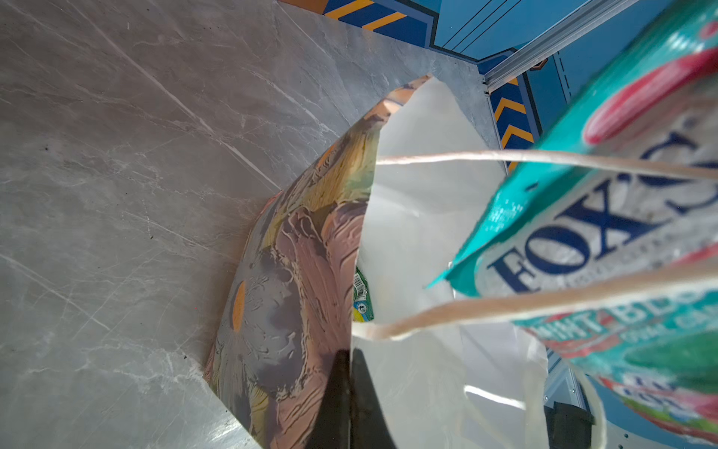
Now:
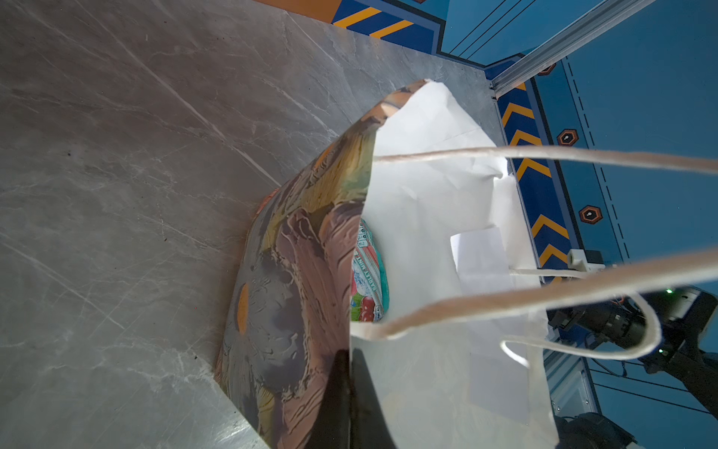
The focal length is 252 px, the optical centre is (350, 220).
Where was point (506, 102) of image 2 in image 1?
[498, 97]
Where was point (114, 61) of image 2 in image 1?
[94, 51]
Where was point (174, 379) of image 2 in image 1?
[162, 379]
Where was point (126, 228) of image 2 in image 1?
[110, 225]
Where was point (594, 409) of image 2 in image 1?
[580, 399]
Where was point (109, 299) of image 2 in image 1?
[93, 299]
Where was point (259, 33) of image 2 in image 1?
[247, 23]
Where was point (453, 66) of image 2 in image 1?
[446, 60]
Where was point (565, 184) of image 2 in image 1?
hidden
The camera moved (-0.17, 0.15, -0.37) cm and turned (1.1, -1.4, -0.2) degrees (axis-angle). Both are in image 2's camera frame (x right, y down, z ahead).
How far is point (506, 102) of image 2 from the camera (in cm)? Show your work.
In image 1: (498, 97)
Lens distortion: small, but non-square pixels can throw off triangulation
Estimated depth: about 78.1 cm
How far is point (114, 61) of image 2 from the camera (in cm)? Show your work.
In image 1: (94, 51)
Lens distortion: small, but non-square pixels can throw off triangulation
Estimated depth: about 28.9 cm
